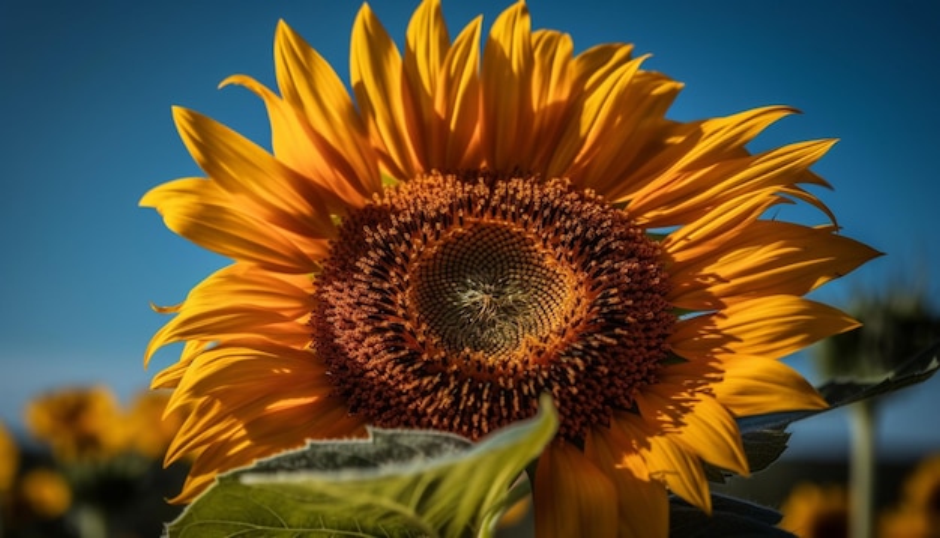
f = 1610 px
What is the distance between the camera and the yellow petal @ column 765, row 263? Answer in cm. Roughly is fine. Don't use digits.
Fifty-five centimetres
The brown disc florets closer than 90 centimetres to the lens?
Yes
So how far away from us is point column 332, row 420 in this picture? Answer in cm. Roughly is fine. Don't use digits.
Fifty-five centimetres
Distance between the brown disc florets @ column 491, row 305 and the yellow petal @ column 765, row 263 please
Answer in cm. Roughly is fine. Don't use digits.
Ten centimetres
In this picture, how far from the camera is point column 454, row 395? Answer in cm. Roughly is fine. Don't use digits.
Fifty-five centimetres
camera to point column 289, row 59 distance pls
Answer in cm. Roughly is fine. Don't use digits.
Fifty-nine centimetres
